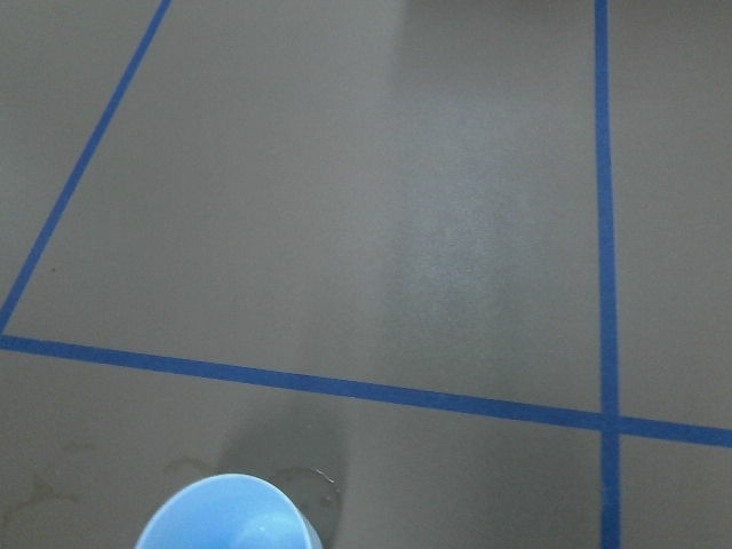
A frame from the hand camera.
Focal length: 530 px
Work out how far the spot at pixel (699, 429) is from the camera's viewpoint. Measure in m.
Around 0.289 m
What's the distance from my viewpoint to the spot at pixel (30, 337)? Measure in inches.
Around 13.9 in
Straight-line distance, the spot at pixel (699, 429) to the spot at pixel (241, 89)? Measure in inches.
Around 15.7 in
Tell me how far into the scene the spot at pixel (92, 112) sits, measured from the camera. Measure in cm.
Around 44.1 cm
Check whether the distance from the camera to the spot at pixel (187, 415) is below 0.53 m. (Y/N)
Y
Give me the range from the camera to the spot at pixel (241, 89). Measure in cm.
Around 43.6 cm
